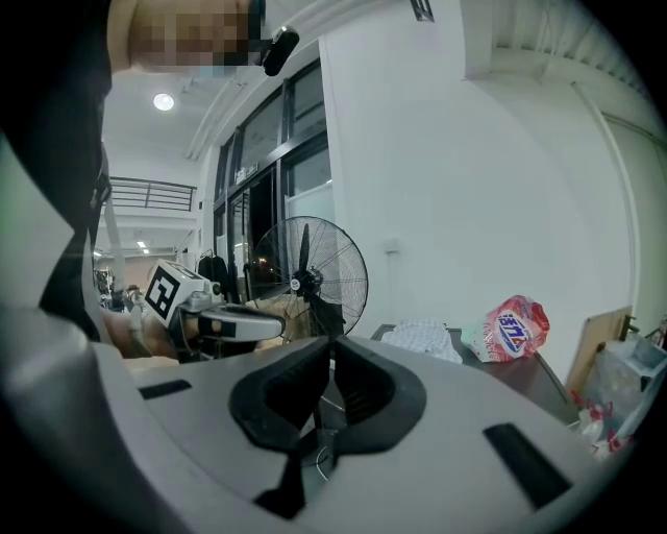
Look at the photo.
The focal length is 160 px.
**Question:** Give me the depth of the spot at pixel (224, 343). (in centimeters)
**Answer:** It's about 17.2 cm away.

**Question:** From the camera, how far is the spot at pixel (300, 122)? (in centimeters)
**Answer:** The depth is 181.0 cm.

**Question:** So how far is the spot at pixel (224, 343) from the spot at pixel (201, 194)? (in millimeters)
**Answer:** The distance is about 4661 mm.

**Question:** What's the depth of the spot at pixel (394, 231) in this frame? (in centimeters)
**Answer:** That's 91.1 cm.

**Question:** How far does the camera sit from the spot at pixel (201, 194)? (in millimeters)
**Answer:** 3077 mm.

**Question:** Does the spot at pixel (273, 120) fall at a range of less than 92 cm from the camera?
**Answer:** no

